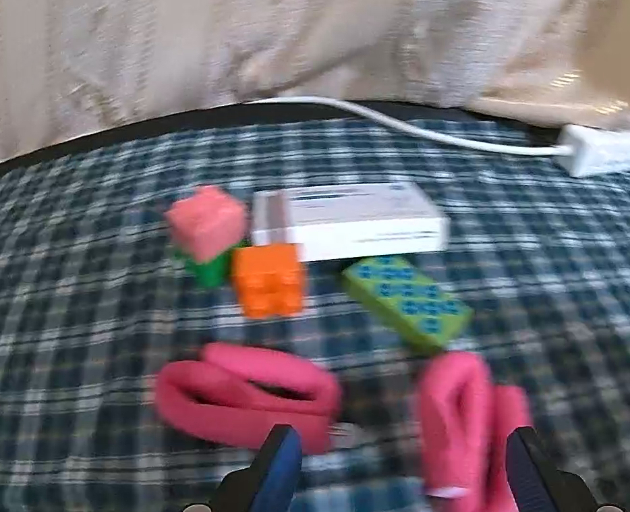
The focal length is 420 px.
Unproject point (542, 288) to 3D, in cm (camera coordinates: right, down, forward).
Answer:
(13.6, 1.7, 22.3)

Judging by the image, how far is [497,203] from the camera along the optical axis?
284 millimetres

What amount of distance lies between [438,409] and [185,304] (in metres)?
0.140

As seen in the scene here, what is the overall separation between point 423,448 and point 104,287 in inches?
7.71

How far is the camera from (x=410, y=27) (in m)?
0.301

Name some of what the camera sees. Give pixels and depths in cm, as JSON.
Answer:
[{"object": "green-blue brick", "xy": [407, 305], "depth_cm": 19.4}, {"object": "white box", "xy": [353, 218], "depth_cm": 21.3}, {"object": "orange brick", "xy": [268, 278], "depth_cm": 19.1}]

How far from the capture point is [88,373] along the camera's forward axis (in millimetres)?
184

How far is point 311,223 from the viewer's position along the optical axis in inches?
8.18

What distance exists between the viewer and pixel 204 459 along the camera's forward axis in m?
0.153

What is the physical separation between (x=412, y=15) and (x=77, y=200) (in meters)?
0.294

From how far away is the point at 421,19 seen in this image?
290mm

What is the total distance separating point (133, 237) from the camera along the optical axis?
0.255 metres

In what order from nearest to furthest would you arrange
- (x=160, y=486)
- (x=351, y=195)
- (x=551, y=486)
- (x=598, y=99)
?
(x=551, y=486)
(x=160, y=486)
(x=351, y=195)
(x=598, y=99)

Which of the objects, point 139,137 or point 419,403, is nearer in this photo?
point 419,403

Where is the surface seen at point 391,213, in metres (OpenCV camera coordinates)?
(0.040, -0.023, 0.217)

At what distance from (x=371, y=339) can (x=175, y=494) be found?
0.383ft

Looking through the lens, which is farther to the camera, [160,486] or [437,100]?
[437,100]

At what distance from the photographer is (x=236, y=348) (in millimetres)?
178
